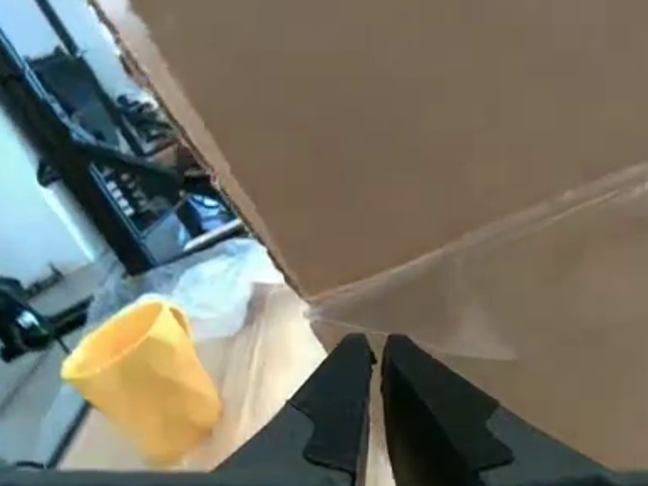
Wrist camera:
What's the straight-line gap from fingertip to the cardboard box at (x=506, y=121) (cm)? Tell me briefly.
approx 5.9 cm
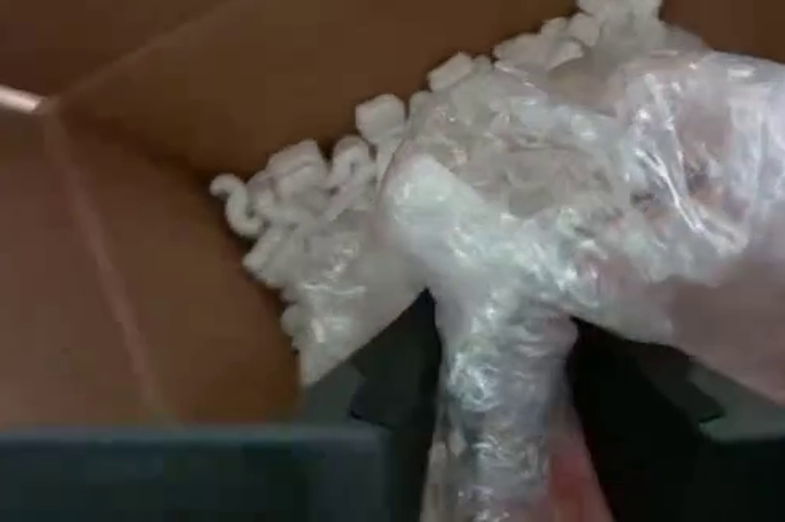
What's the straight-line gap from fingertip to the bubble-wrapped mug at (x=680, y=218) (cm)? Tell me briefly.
approx 4.2 cm
